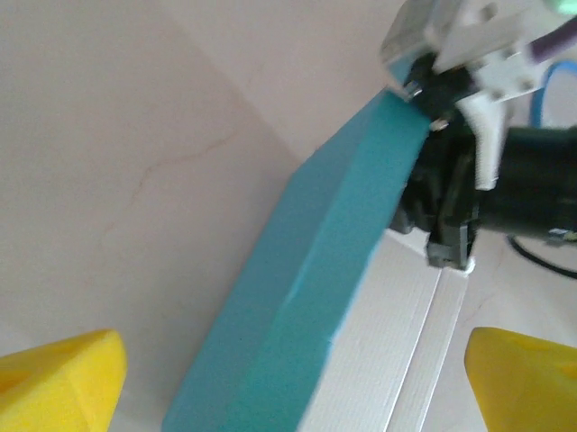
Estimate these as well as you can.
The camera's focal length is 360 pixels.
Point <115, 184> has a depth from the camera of 9.7 inches.
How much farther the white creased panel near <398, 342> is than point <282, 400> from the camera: 6.6 inches.
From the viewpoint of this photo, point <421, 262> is 12.1 inches away.
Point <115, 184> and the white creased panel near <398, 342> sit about 9.8 inches from each other.
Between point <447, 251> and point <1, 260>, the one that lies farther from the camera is point <1, 260>.
